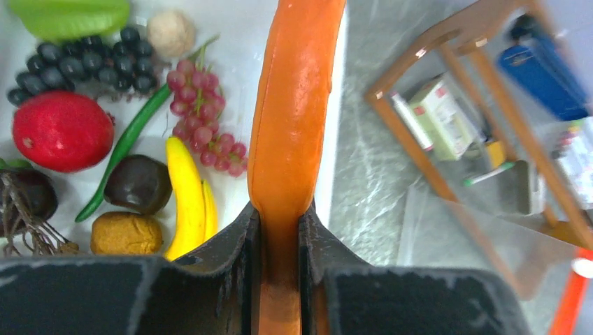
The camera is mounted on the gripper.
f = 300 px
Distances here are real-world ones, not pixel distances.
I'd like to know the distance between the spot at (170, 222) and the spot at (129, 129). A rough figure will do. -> 11 cm
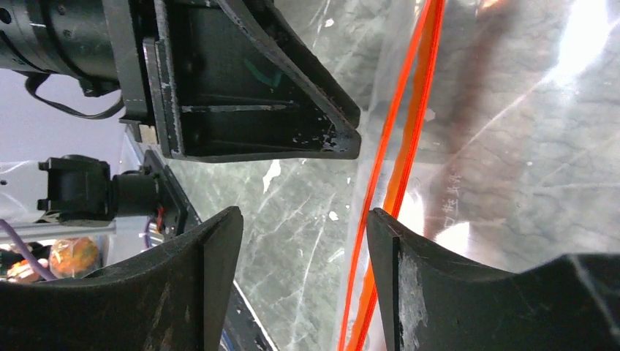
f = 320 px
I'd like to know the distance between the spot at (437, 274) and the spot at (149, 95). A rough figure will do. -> 13 cm
